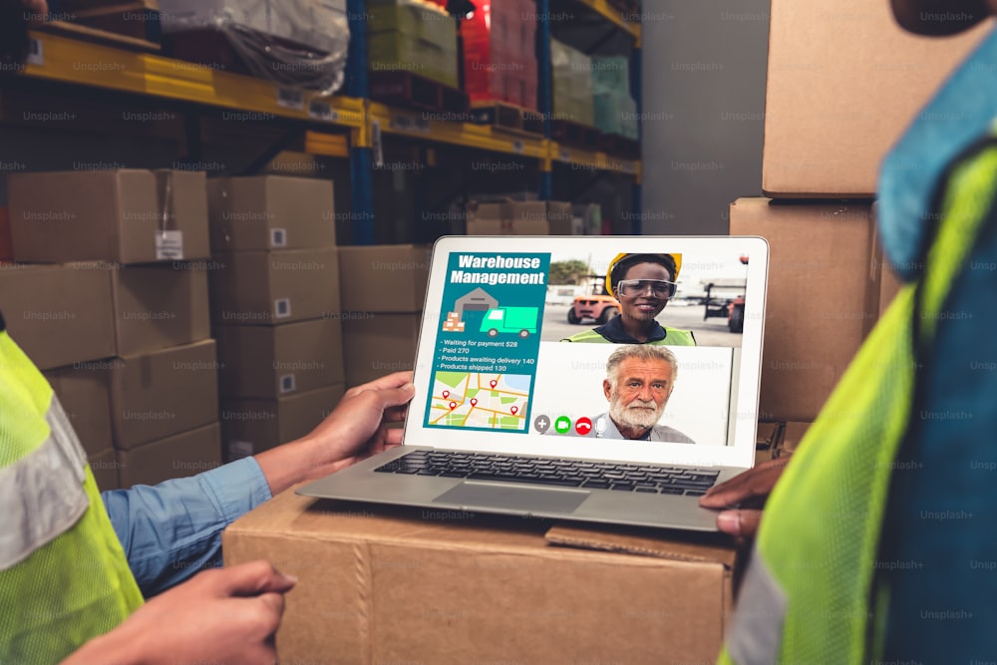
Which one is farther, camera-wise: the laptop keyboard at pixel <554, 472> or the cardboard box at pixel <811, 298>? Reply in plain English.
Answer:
Ranking the laptop keyboard at pixel <554, 472> and the cardboard box at pixel <811, 298> by depth, the farther comes out as the cardboard box.
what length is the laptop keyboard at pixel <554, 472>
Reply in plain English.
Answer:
The physical length of the laptop keyboard at pixel <554, 472> comes to roughly 27.3 cm.
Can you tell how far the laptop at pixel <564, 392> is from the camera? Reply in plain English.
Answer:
The range from the camera to the laptop at pixel <564, 392> is 107.9 cm.
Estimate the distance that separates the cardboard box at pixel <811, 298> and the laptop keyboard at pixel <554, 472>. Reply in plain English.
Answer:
Going straight from the cardboard box at pixel <811, 298> to the laptop keyboard at pixel <554, 472> covers 32.8 cm.
